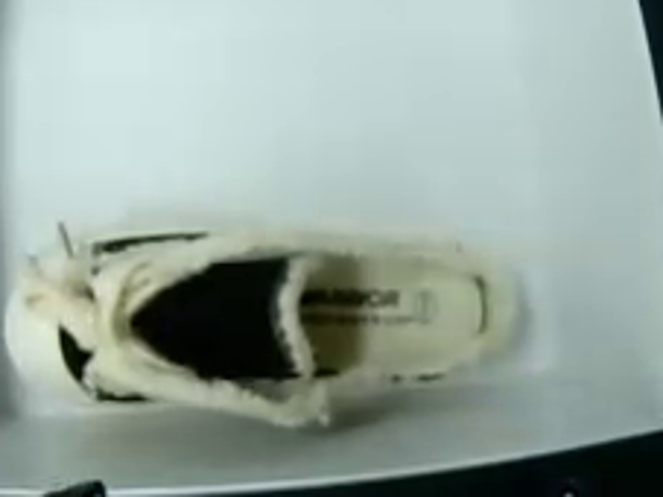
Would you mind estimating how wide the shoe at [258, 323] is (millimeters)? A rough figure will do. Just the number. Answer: 75
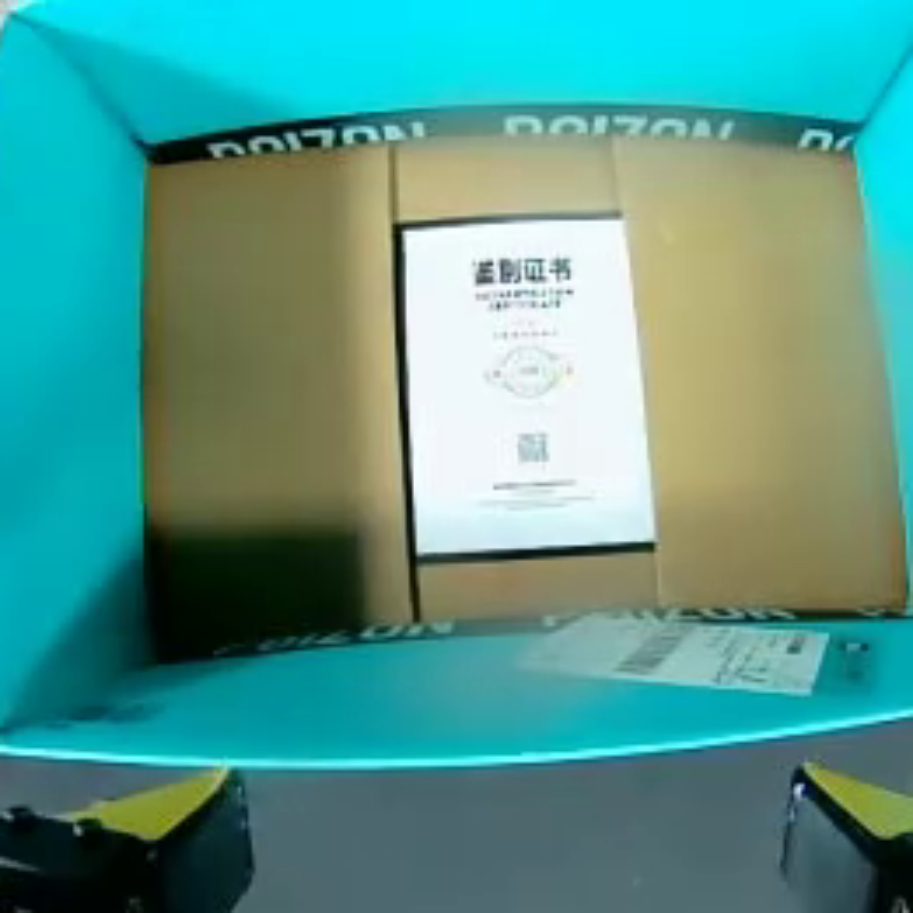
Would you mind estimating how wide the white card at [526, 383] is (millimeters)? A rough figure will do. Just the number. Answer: 114
